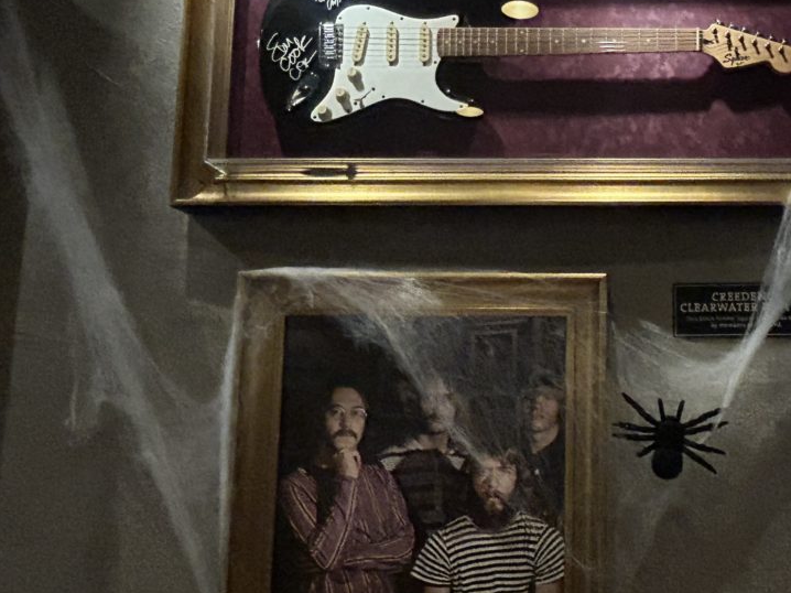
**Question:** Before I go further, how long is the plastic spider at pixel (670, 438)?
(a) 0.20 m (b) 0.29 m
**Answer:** (a) 0.20 m

